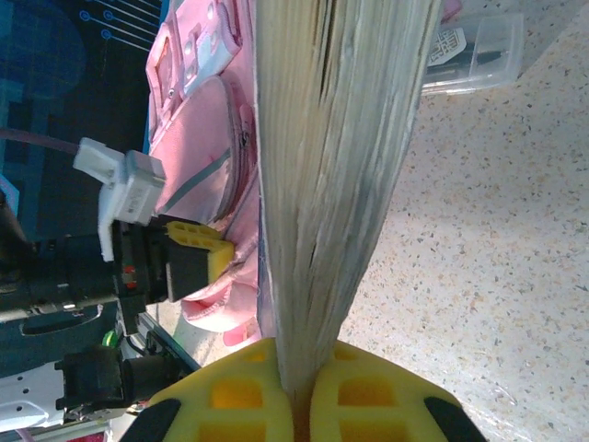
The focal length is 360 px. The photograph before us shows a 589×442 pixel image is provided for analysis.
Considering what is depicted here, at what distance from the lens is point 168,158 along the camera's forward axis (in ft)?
1.414

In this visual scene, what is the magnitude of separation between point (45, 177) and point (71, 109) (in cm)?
14.0

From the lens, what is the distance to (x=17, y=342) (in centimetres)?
68.3

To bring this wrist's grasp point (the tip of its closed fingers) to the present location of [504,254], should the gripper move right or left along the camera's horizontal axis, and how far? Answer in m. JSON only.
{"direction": "right", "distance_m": 0.125}

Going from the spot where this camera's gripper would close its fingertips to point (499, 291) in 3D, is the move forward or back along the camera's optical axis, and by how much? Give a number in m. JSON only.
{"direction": "forward", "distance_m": 0.124}

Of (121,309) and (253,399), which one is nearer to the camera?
(253,399)

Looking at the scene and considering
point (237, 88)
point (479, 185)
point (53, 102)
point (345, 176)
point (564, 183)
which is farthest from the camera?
point (53, 102)

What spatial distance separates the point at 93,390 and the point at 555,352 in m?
0.490

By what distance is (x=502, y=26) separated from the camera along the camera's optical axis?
21.2 cm

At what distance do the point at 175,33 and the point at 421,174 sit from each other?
369 millimetres

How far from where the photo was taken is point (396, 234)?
27.6 cm

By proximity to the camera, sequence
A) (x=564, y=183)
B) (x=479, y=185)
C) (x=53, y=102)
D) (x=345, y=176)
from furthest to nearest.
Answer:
(x=53, y=102)
(x=479, y=185)
(x=564, y=183)
(x=345, y=176)

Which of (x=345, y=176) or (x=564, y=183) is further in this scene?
(x=564, y=183)

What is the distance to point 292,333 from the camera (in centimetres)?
7.0

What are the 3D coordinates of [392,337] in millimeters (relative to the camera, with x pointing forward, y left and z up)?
(270, -73, -85)

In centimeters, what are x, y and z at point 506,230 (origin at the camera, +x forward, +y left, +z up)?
(21.7, -12.8, -0.4)

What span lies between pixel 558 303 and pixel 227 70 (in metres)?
0.327

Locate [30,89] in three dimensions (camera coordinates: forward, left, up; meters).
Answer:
(0.645, 0.480, 0.244)

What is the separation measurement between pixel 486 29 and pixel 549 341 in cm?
18.7

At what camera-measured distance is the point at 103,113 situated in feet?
2.380

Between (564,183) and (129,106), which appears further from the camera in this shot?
(129,106)

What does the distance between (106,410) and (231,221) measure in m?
0.333

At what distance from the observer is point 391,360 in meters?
0.269

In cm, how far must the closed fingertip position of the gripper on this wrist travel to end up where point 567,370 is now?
17.7

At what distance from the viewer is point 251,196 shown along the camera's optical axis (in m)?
0.302

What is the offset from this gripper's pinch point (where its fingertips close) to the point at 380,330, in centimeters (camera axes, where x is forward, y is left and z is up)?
(18.6, -6.4, -4.7)

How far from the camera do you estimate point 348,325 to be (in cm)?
30.3
